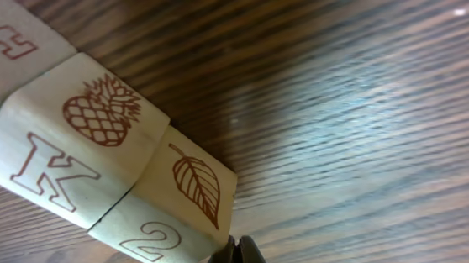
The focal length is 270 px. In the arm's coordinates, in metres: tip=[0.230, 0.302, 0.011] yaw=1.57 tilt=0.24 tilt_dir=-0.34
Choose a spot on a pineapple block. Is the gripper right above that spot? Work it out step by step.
Pineapple block: pixel (78, 129)
Going straight down, the gripper lands at: (238, 209)
Error right in the picture: about -0.037 m
Error up in the picture: about 0.050 m
Picture right, in the arm's axes = (cos(yaw), sin(yaw)) = (cos(1.57), sin(1.57)) = (0.001, 1.000)
Picture up, in the arm's axes = (-sin(yaw), cos(yaw)) = (-1.000, 0.001)
Move = error right * picture right + error up * picture up = -0.037 * (0.001, 1.000) + 0.050 * (-1.000, 0.001) = (-0.050, -0.037) m
Target = tip + move = (0.230, 0.302) + (-0.050, -0.037) = (0.180, 0.265) m
Length of the move = sqrt((-0.050)^2 + (-0.037)^2) = 0.062 m
Lined up (within 0.02 m)? 0.062 >= 0.02, so no
